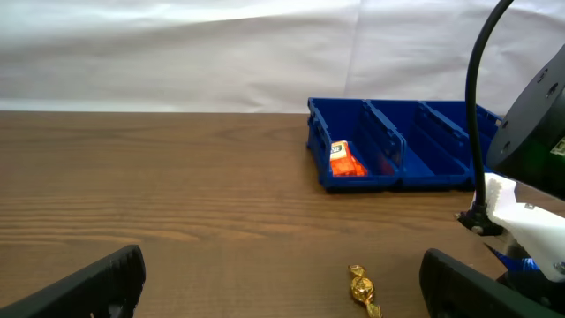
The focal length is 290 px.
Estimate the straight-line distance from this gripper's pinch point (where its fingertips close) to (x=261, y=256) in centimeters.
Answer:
20.9

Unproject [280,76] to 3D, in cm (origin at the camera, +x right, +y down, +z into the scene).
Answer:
(0.8, -16.2, 55.5)

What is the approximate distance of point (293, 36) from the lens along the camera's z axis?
521 mm

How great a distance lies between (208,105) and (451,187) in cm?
44.9

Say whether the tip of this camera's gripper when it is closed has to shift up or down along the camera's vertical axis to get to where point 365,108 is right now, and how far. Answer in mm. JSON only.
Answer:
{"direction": "up", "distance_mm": 116}

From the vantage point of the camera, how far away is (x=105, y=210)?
1.102 feet

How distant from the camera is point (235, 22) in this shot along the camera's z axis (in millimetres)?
503

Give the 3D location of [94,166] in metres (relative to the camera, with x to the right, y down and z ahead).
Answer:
(-0.262, 0.010, 0.409)

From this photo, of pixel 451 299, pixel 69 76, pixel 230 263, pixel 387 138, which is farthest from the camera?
pixel 69 76

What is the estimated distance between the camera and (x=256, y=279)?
0.272m

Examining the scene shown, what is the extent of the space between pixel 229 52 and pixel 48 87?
352 millimetres

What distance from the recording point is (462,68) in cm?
57.4

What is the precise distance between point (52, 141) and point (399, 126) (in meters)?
0.577

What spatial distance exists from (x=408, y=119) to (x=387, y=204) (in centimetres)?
18.3

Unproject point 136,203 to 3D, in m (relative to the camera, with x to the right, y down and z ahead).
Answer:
(-0.171, 0.054, 0.349)

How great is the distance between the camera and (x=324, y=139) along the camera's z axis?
371 mm

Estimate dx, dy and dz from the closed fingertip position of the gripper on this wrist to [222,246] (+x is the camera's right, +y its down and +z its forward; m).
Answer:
(-0.058, 0.056, 0.206)

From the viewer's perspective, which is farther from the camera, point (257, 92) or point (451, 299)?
point (257, 92)

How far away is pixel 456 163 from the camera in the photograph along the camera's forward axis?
0.385 metres

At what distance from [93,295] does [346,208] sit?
32.4cm

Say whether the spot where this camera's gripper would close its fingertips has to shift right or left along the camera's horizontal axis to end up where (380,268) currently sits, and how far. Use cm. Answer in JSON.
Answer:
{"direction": "right", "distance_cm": 10.6}

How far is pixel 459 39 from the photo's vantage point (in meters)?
0.545

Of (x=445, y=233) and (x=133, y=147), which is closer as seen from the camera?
(x=445, y=233)

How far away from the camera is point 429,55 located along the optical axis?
556 mm

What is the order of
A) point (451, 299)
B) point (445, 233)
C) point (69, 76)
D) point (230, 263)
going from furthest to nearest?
1. point (69, 76)
2. point (445, 233)
3. point (230, 263)
4. point (451, 299)

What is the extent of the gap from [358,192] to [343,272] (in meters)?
0.138

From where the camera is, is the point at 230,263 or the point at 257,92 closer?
the point at 230,263
